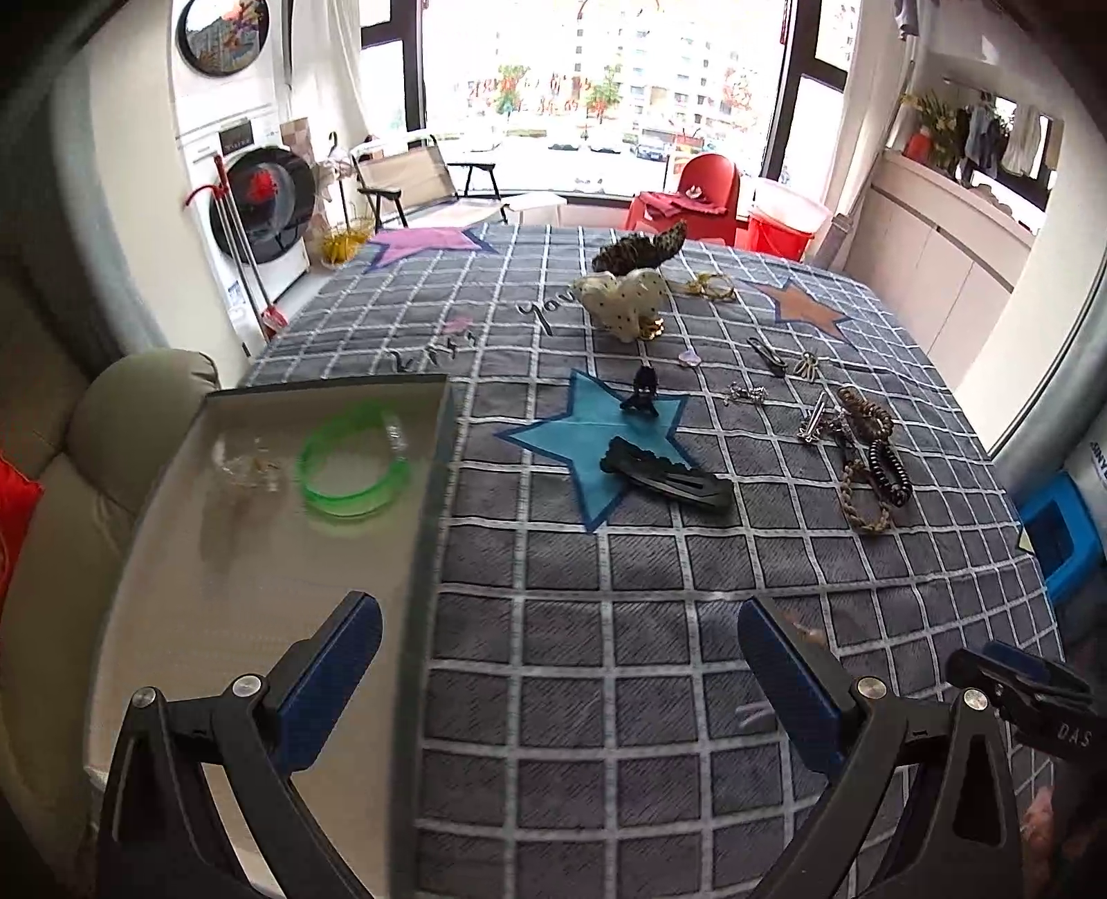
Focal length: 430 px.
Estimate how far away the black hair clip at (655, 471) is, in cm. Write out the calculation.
Actual size ≈ 8.5 cm
Edges: (605, 452), (735, 503)
Size in the image = √((735 - 605)² + (503 - 452)²) = 140 px
Depth = focal length · actual size / size in the image = 430 · 8.5 / 140 = 26.1 cm
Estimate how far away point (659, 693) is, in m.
0.176
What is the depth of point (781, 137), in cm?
137.7
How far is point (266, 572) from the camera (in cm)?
19.7
